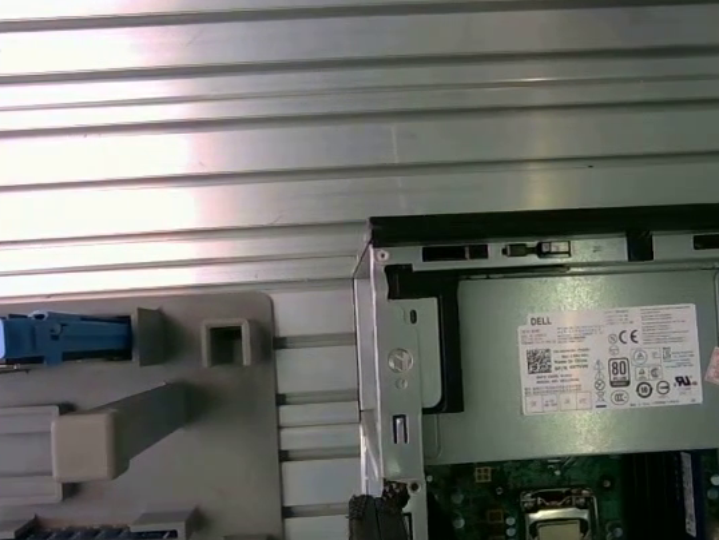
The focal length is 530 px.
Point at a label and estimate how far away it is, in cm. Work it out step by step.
Location: (630, 357)
Edges: (520, 365), (698, 353)
Span in pixels = √((698 − 520)² + (365 − 353)²) = 178 px
Real span ≈ 7.7 cm
Depth = focal length × real span ÷ span in pixels = 530 × 7.7 ÷ 178 = 22.9 cm
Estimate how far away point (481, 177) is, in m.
0.382
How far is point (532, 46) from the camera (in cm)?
38.5
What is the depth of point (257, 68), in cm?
38.0
